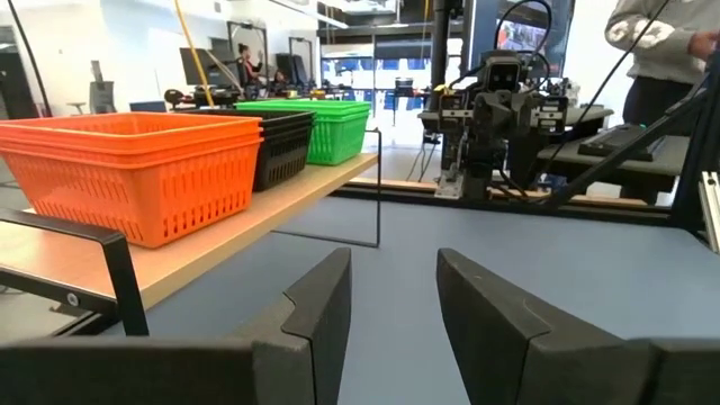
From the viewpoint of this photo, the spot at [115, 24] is 434.2 cm away.
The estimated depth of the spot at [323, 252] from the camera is 55.8 cm.
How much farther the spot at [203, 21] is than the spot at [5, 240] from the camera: 407.2 cm.
